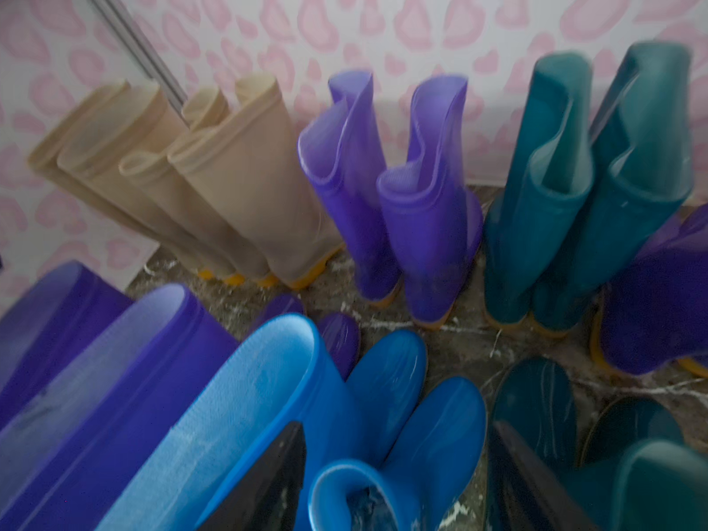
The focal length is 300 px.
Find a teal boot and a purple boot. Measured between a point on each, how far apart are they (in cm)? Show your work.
Teal boot: at (549, 181), depth ≈ 20.4 cm
Purple boot: at (431, 209), depth ≈ 21.7 cm
Difference across the image ≈ 8.1 cm
Depth difference = 21.7 - 20.4 = 1.3 cm
Distance = sqrt(difference across the image^2 + depth difference^2) = sqrt(8.1^2 + 1.3^2) = 8.2 cm
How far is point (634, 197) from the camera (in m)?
0.176
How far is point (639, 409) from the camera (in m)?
0.318
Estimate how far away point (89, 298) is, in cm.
21.5
